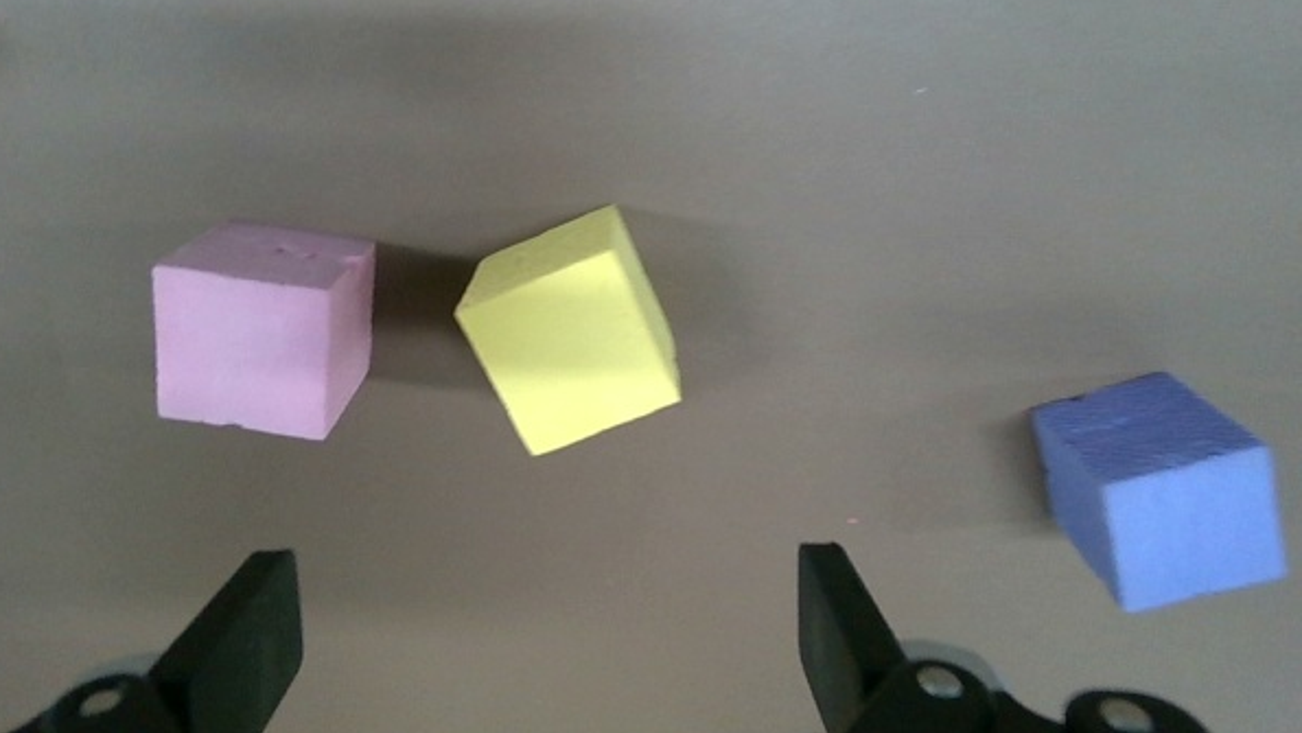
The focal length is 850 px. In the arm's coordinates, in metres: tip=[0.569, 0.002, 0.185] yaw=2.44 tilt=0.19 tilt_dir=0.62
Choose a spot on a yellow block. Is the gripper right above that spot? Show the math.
Yellow block: pixel (570, 331)
Going straight down, the gripper lands at: (588, 312)
Gap right in the image ≈ -0.006 m
Gap up in the image ≈ -0.007 m
Image right, in the arm's axes = (cos(yaw), sin(yaw)) = (cos(2.44), sin(2.44)) = (-0.764, 0.645)
Image up, in the arm's axes = (-sin(yaw), cos(yaw)) = (-0.645, -0.764)
Move = gap right * image right + gap up * image up = -0.006 * (-0.764, 0.645) + (-0.007) * (-0.645, -0.764) = (0.009, 0.001) m
Goal = tip + move = (0.569, 0.002) + (0.009, 0.001) = (0.578, 0.003) m
Length of the move = sqrt(0.009^2 + 0.001^2) = 0.009 m
Lined up (within 0.02 m)? 0.009 < 0.02, so yes
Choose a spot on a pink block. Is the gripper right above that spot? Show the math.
Pink block: pixel (261, 331)
Going straight down, the gripper lands at: (588, 312)
Gap right in the image ≈ -0.113 m
Gap up in the image ≈ -0.007 m
Image right, in the arm's axes = (cos(yaw), sin(yaw)) = (cos(2.44), sin(2.44)) = (-0.764, 0.645)
Image up, in the arm's axes = (-sin(yaw), cos(yaw)) = (-0.645, -0.764)
Move = gap right * image right + gap up * image up = -0.113 * (-0.764, 0.645) + (-0.007) * (-0.645, -0.764) = (0.091, -0.068) m
Goal = tip + move = (0.569, 0.002) + (0.091, -0.068) = (0.660, -0.066) m
Length of the move = sqrt(0.091^2 + (-0.068)^2) = 0.114 m
Lined up (within 0.02 m)? 0.114 >= 0.02, so no
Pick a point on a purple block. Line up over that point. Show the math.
Purple block: pixel (1165, 489)
Going straight down, the gripper lands at: (588, 312)
Gap right in the image ≈ 0.206 m
Gap up in the image ≈ -0.067 m
Image right, in the arm's axes = (cos(yaw), sin(yaw)) = (cos(2.44), sin(2.44)) = (-0.764, 0.645)
Image up, in the arm's axes = (-sin(yaw), cos(yaw)) = (-0.645, -0.764)
Move = gap right * image right + gap up * image up = 0.206 * (-0.764, 0.645) + (-0.067) * (-0.645, -0.764) = (-0.114, 0.184) m
Goal = tip + move = (0.569, 0.002) + (-0.114, 0.184) = (0.455, 0.186) m
Length of the move = sqrt((-0.114)^2 + 0.184^2) = 0.216 m
Lined up before moving (within 0.02 m)? 0.216 >= 0.02, so no
